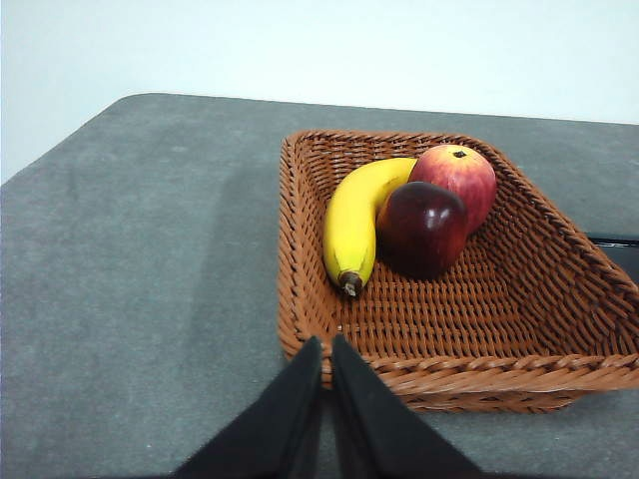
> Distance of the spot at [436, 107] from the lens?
About 71.7cm.
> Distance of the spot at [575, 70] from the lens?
About 68.2cm.
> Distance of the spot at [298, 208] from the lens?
About 29.5cm.
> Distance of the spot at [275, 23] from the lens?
About 64.6cm.
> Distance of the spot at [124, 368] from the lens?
About 25.6cm.
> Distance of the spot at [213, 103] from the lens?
About 68.0cm.
